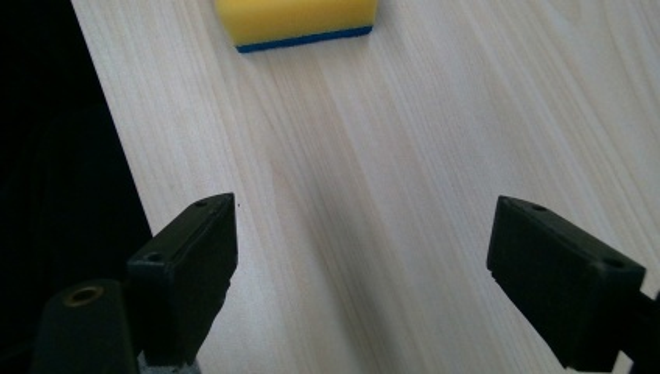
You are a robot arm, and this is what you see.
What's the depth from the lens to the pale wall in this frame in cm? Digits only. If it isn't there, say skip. skip
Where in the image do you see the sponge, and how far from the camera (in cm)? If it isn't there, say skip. x=296, y=19, 15 cm
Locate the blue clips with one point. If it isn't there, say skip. skip
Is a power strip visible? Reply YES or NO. NO
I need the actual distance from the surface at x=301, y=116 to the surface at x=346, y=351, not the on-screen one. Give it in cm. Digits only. 11
